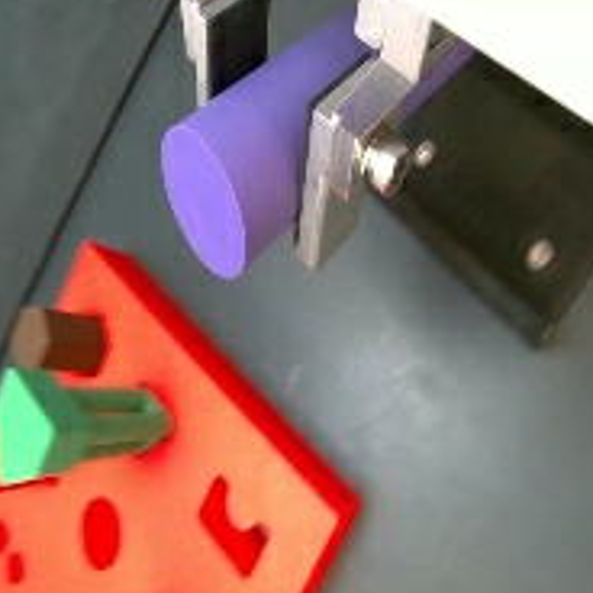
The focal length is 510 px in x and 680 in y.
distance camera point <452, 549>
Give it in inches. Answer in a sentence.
The estimated depth of point <452, 549> from the camera is 11.5 in.
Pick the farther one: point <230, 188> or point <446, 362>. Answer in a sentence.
Looking at point <230, 188> and point <446, 362>, the one further back is point <446, 362>.
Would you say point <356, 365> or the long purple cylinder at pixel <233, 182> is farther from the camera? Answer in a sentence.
Comparing how far point <356, 365> and the long purple cylinder at pixel <233, 182> are from the camera, the farther is point <356, 365>.
